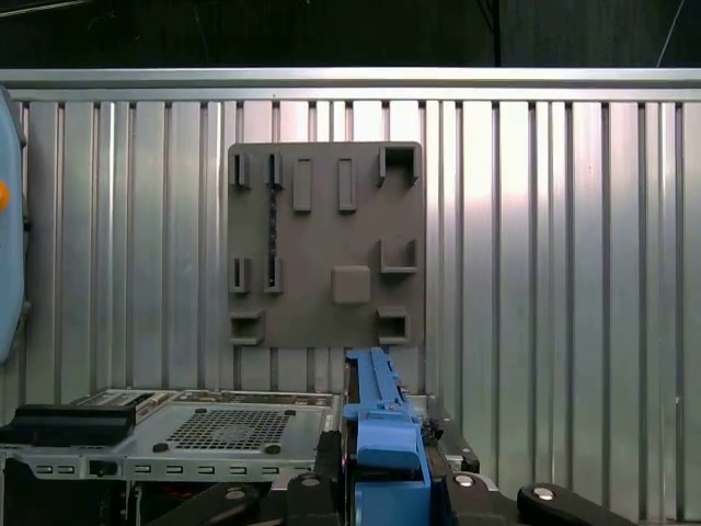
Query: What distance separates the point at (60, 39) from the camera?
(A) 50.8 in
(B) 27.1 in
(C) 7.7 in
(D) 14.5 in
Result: A
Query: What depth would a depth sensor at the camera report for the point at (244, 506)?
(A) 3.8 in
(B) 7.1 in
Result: A
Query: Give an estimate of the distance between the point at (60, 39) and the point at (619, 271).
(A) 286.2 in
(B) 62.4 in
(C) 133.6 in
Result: B
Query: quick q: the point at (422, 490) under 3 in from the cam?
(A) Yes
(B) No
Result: B
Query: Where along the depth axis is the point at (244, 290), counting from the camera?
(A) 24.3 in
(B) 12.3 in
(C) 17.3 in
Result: C
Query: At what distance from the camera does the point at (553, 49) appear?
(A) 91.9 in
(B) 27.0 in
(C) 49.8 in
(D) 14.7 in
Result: C
